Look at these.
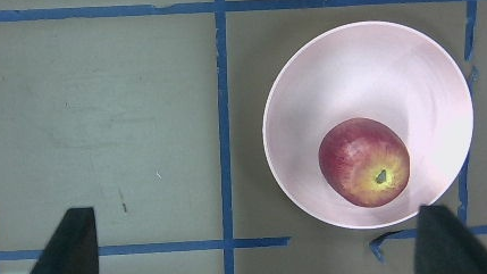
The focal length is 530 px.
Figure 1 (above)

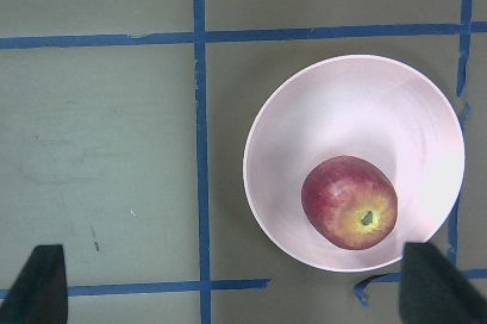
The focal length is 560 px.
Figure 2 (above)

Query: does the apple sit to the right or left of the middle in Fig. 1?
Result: right
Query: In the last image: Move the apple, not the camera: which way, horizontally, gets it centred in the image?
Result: left
